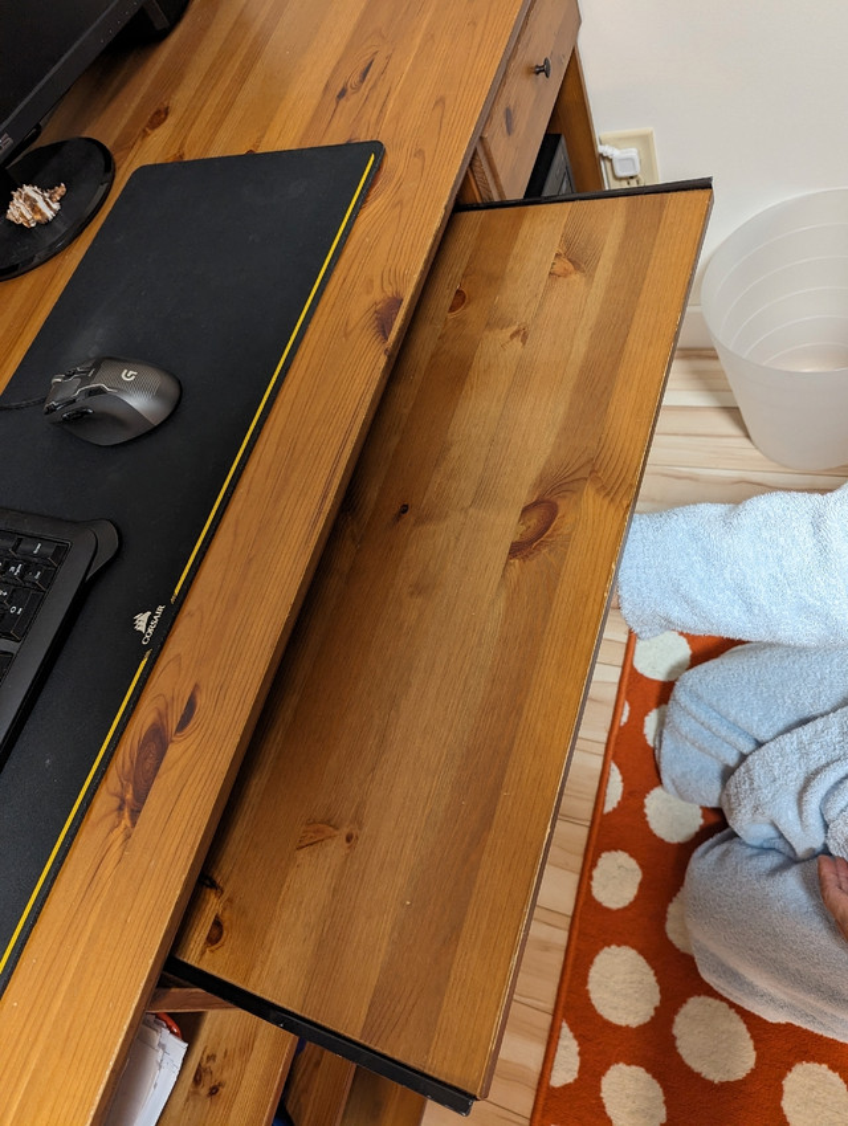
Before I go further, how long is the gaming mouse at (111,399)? 12.1 cm or so.
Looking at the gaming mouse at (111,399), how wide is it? About 7.8 cm, judging by the image.
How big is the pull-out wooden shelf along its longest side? 76.3 cm, roughly.
